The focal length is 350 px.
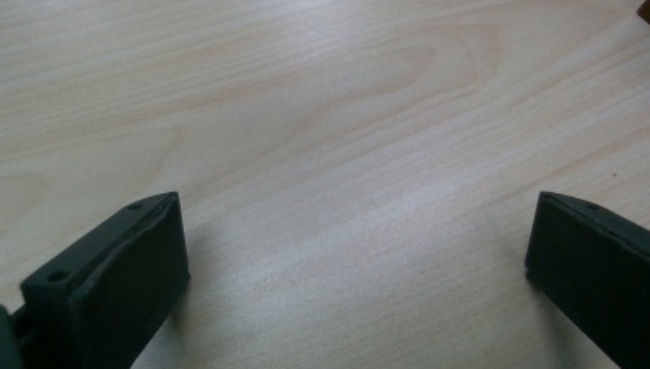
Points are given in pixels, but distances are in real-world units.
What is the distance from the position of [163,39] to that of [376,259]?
0.387 ft

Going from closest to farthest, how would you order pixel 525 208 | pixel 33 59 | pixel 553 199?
pixel 553 199, pixel 525 208, pixel 33 59

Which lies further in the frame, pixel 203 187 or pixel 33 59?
pixel 33 59

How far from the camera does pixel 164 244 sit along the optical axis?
0.08 m

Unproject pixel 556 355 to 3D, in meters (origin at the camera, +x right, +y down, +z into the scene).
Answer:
(0.059, 0.044, 0.090)

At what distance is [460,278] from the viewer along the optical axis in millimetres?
99

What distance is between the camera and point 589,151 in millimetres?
117

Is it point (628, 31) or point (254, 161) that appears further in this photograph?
point (628, 31)

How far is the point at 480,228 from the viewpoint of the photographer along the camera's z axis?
0.345ft

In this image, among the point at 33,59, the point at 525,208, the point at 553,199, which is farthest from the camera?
the point at 33,59

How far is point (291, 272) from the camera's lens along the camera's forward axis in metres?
0.10

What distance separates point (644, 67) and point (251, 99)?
5.85 inches

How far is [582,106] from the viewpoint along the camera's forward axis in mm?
126

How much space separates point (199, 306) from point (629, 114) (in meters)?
0.15

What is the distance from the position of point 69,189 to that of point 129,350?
68mm

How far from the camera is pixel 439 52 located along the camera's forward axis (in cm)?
13.7

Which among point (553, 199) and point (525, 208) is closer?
point (553, 199)

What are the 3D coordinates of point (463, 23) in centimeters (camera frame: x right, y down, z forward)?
(5.7, -6.6, 14.4)

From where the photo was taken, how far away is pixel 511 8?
149 millimetres

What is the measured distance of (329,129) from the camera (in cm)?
12.0

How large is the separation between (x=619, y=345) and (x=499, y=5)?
0.14 m

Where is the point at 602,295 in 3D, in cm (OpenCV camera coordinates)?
(5.1, 2.1, 6.6)
